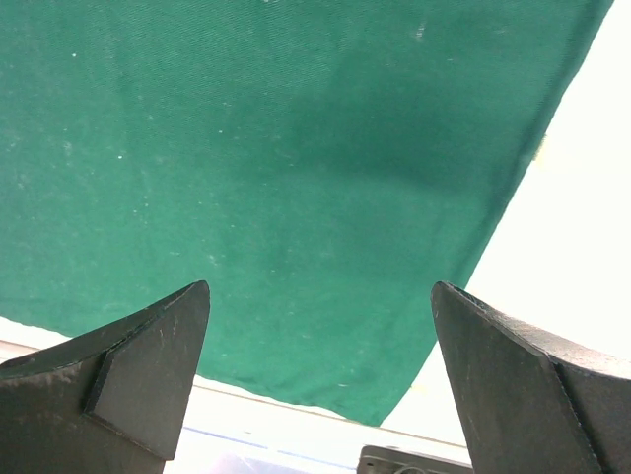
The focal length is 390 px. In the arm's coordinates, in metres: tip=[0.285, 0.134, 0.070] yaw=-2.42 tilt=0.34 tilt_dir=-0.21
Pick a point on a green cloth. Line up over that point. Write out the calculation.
Green cloth: pixel (314, 157)
Spot straight below the gripper: (344, 214)
Gap right in the image ≈ -0.015 m
Gap up in the image ≈ 0.029 m
Image right, in the arm's axes = (cos(yaw), sin(yaw)) = (cos(-2.42), sin(-2.42)) = (-0.751, -0.661)
Image up, in the arm's axes = (-sin(yaw), cos(yaw)) = (0.661, -0.751)
Move = gap right × image right + gap up × image up = -0.015 × (-0.751, -0.661) + 0.029 × (0.661, -0.751) = (0.030, -0.012) m
Target = tip + move = (0.285, 0.134) + (0.030, -0.012) = (0.315, 0.122) m
Distance to move = √(0.030² + (-0.012)²) = 0.032 m
Already lined up (within 0.02 m)? 0.032 ≥ 0.02, so no
